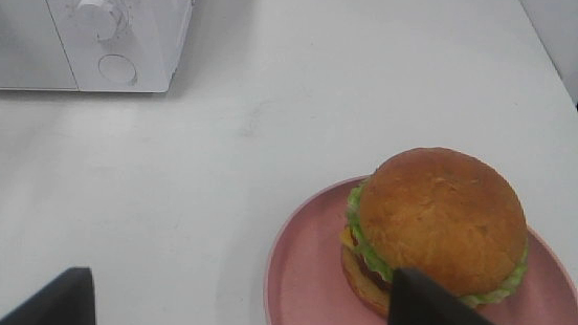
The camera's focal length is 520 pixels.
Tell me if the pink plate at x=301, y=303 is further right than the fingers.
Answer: Yes.
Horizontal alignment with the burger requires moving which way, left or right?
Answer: Right.
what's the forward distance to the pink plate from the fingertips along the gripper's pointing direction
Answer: ~8.6 inches.
